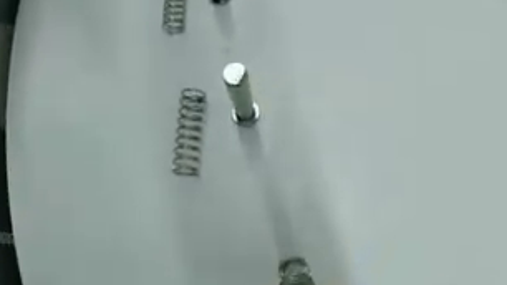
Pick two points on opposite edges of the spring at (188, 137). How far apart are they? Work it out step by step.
Physical span ≈ 5.5 cm
Edge pixels: (185, 174), (193, 88)
Apparent span = sqrt((193 - 185)^2 + (174 - 88)^2) = 86 px
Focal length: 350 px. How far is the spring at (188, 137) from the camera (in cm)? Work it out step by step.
Depth = focal length * physical span / apparent span = 350 * 5.5 / 86 = 22.4 cm
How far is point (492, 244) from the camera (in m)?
0.196
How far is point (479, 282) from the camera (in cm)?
19.0
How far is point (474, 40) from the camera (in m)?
0.235
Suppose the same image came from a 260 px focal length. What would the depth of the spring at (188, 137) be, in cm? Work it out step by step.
Depth = focal length * physical span / apparent span = 260 * 5.5 / 86 = 16.6 cm
